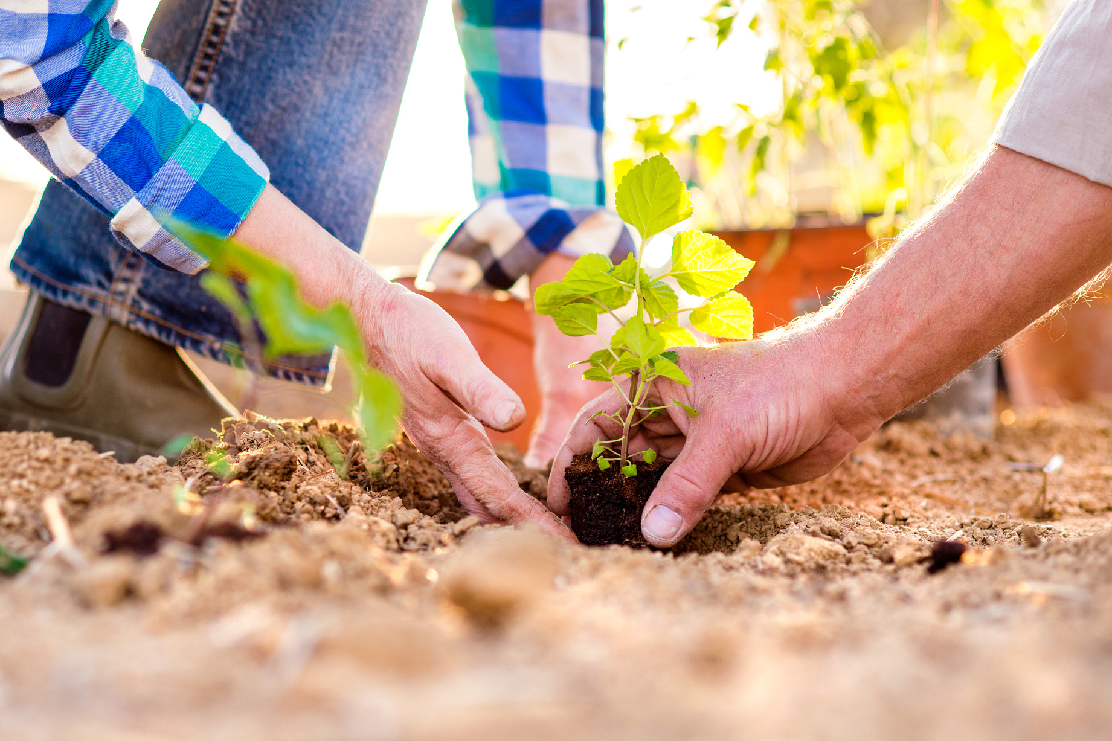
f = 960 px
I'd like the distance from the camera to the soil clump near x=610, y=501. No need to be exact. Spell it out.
Four hundred ninety-four millimetres
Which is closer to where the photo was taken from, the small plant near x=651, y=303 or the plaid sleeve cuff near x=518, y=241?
The small plant
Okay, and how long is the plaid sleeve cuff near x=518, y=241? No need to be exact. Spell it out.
One hundred forty-nine millimetres
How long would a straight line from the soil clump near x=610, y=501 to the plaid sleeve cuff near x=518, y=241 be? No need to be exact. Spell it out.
Two hundred seventy-one millimetres
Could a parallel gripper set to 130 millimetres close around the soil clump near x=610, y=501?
Yep
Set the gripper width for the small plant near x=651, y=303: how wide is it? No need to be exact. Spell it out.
One hundred five millimetres
